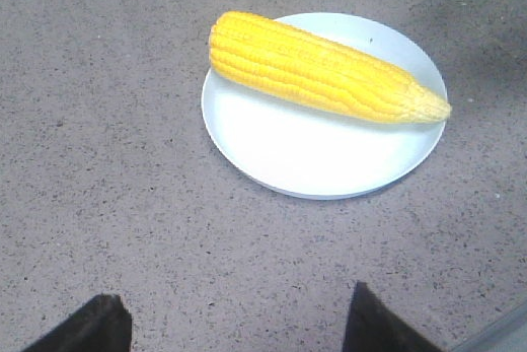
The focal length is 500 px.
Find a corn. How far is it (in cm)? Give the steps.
Location: (267, 55)
Edge pixels: (210, 36), (448, 116)
Span in pixels = √((448 - 210)² + (116 - 36)²) = 251 px
Real span ≈ 18.1 cm
Depth = focal length · real span / span in pixels = 500 · 18.1 / 251 = 36.1 cm
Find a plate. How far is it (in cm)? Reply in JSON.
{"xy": [302, 151], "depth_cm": 37.2}
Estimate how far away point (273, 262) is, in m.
0.333
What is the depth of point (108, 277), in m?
0.335
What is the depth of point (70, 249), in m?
0.347
